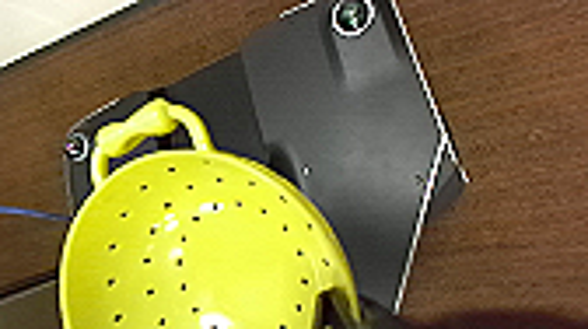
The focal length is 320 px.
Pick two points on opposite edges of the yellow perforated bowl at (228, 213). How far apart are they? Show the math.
Physical span ≈ 10.2 cm
Edge pixels: (78, 213), (316, 213)
Span in the image = 316 - 78 = 238 px
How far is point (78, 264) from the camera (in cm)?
13.9
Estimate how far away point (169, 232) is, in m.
0.158
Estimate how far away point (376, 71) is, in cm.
40.9
